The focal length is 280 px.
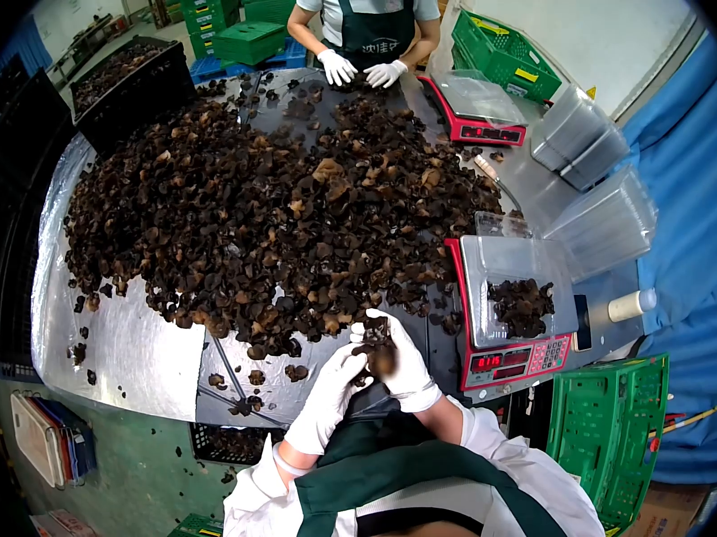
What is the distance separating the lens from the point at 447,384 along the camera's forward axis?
0.536 m

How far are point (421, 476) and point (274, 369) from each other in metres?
0.375

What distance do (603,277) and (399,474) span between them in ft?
3.081

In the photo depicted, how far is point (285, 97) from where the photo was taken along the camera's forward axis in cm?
74.6

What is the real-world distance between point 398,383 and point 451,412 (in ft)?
0.306

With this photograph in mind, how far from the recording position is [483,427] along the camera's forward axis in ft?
1.104

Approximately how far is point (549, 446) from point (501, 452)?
1.261 feet

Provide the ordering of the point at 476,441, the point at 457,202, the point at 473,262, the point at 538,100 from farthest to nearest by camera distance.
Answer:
the point at 538,100 → the point at 457,202 → the point at 473,262 → the point at 476,441

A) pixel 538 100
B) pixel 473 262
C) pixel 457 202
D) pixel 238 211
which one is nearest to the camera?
pixel 473 262

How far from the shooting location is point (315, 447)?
1.060 ft

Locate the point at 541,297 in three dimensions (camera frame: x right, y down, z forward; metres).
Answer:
(0.352, 0.054, 0.444)

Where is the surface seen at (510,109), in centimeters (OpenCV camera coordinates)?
(49.4, -52.7, 69.7)

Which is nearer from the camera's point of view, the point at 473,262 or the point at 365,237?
the point at 473,262

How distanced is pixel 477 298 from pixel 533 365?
234mm

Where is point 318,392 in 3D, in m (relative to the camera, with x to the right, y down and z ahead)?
(-0.058, 0.178, 0.364)

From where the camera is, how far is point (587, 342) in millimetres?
582

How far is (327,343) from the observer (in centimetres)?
53.2

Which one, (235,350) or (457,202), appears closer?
(235,350)

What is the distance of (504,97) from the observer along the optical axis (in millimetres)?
712

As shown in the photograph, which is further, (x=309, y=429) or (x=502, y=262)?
(x=502, y=262)

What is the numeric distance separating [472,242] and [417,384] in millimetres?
294

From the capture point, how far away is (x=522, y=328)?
434 mm

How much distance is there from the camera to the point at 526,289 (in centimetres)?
43.9
